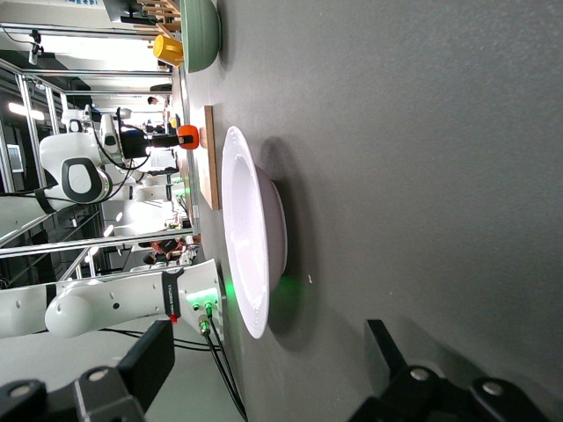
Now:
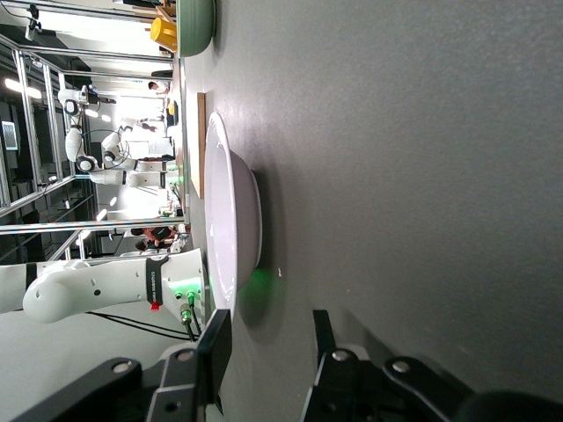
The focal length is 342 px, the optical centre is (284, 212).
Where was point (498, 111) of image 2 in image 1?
[548, 117]
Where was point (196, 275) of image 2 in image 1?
[212, 286]
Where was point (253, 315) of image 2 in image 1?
[281, 322]
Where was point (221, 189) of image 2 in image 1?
[240, 200]
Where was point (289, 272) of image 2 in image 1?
[321, 278]
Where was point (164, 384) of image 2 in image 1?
on the gripper
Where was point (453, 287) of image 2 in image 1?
[509, 285]
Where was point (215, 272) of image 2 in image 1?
[239, 282]
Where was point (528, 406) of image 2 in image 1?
on the gripper
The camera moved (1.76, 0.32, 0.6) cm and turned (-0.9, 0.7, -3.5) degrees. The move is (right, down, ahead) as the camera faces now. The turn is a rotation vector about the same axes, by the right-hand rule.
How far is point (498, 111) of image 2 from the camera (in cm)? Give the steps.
Match in image 1: (548, 117)
Lens distortion: small
With the camera's turn undone = (548, 117) rotated by (0.9, -0.7, 3.5) degrees = (548, 128)
Parallax in x = 548 - 498 = 50 px
Pixels from centre = 548 - 284 = 264 px
Depth = (focal length × move right - pixels from centre × move ahead) / parallax = (342 × 1.76 - 264 × 0.6) / 50 = (601.92 - 158.4) / 50 = 443.52 / 50 = 8.9 cm
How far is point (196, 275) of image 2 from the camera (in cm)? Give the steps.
Match in image 1: (212, 286)
Lens distortion: small
With the camera's turn undone = (212, 286) rotated by (0.9, -0.7, 3.5) degrees = (204, 276)
Parallax in x = 204 - 196 = 8 px, too small to triangulate
Depth by eye ≈ 87.3 cm
